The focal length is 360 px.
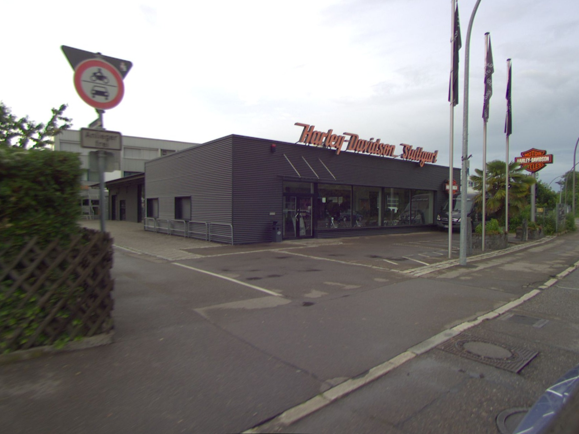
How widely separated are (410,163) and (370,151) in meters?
4.22

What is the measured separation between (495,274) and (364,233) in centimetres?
1109

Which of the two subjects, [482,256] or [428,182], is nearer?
[482,256]

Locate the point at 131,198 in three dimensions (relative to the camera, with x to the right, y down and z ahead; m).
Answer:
(-15.48, -1.70, 34.33)

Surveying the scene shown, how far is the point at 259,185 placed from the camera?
50.0ft

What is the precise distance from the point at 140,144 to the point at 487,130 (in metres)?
44.8

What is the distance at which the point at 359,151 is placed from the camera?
1934cm

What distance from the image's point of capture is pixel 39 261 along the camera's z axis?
10.8 ft

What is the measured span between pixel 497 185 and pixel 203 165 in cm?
1440

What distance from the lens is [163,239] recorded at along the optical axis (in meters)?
16.5

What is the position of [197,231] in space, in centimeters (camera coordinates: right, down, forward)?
(-442, 68, 1702)

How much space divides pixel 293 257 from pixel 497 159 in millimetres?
13005

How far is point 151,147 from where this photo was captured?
49.3 m

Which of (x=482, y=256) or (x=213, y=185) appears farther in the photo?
(x=213, y=185)

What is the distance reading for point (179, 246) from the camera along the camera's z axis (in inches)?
547

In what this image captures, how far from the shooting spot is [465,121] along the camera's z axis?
9.95m

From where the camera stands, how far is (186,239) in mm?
16603

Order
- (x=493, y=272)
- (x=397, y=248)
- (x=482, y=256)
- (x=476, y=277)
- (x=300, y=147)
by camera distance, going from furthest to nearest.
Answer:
(x=300, y=147) → (x=397, y=248) → (x=482, y=256) → (x=493, y=272) → (x=476, y=277)

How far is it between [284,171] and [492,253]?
857cm

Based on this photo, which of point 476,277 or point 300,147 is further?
point 300,147

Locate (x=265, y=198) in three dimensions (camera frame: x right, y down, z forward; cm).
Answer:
(-104, -79, 1546)

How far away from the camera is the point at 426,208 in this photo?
25592mm

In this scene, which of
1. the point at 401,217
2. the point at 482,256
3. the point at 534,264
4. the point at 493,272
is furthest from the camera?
the point at 401,217
